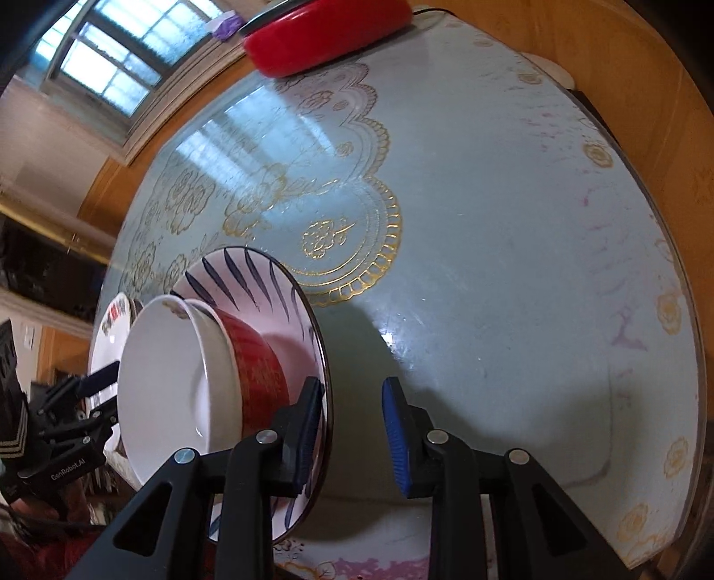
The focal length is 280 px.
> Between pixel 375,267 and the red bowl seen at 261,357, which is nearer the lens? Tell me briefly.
I'd say the red bowl seen at 261,357.
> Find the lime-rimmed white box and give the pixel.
I can't find the lime-rimmed white box in this picture.
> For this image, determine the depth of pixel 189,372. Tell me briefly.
The camera is 159 mm from pixel 189,372.
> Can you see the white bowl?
yes
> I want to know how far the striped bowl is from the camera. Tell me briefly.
The camera is 146 mm from the striped bowl.
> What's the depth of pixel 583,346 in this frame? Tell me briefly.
Close to 105 mm.
